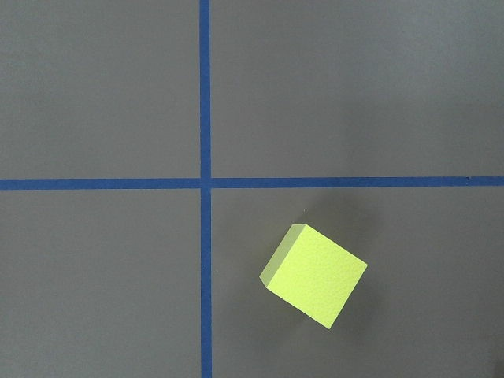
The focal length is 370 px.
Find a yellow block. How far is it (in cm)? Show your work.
Pixel: (310, 272)
Opposite edges: (292, 305), (333, 241)
Span in pixels = sqrt((333 - 292)**2 + (305 - 241)**2) = 76 px
True span ~ 6.0 cm
Depth = focal length * true span / span in pixels = 370 * 6.0 / 76 = 29.2 cm
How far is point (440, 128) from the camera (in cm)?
37.2
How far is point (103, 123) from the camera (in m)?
0.348
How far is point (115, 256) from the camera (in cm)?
34.2
